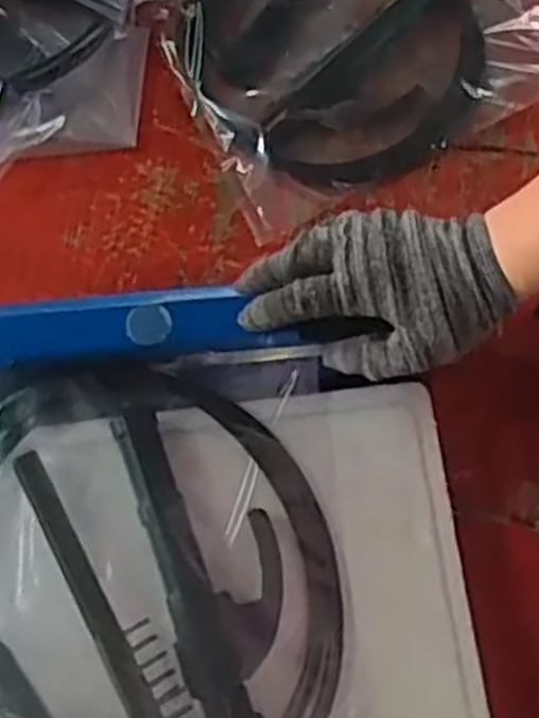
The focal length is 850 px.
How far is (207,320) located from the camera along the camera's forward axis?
0.484m

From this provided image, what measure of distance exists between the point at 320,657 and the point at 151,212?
1.041 ft

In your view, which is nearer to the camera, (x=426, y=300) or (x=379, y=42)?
(x=426, y=300)

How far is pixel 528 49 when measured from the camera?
0.638 meters

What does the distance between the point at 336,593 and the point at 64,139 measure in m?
0.369

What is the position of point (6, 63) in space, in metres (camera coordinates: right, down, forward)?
(-0.198, -0.223, 0.612)

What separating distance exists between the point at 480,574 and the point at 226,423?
0.674 ft

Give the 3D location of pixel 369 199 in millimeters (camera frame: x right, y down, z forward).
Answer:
(74, -119, 624)

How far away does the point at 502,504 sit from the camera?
0.597 metres

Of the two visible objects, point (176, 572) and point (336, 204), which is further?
point (336, 204)

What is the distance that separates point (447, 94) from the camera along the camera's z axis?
63.4 centimetres

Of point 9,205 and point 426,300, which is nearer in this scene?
point 426,300

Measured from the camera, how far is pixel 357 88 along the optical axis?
62.8 cm

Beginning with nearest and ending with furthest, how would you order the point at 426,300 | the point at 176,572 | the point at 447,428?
the point at 426,300 → the point at 176,572 → the point at 447,428

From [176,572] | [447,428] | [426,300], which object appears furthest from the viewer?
[447,428]

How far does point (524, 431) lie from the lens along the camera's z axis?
0.602m

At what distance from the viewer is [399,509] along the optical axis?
1.722 feet

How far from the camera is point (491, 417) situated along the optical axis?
0.603 meters

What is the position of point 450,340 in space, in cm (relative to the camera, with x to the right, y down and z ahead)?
(9.5, -1.1, 45.3)

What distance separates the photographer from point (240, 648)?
48.9cm

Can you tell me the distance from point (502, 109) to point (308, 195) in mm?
165

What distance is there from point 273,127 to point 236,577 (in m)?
0.315

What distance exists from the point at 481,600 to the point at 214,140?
36.6 cm
